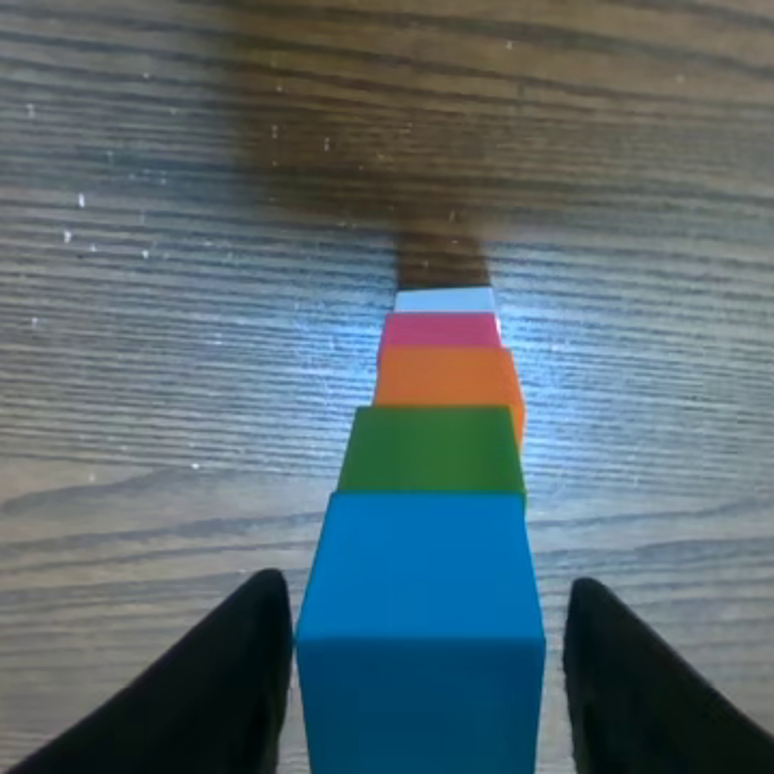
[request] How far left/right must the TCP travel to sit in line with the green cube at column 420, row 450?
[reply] For the green cube at column 420, row 450: 0.001m left.
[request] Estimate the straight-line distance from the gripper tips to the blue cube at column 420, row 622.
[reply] Distance is 0.026m.
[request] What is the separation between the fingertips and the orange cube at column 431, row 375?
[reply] roughly 0.041m
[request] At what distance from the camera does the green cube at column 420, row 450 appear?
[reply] Maybe 0.101m.
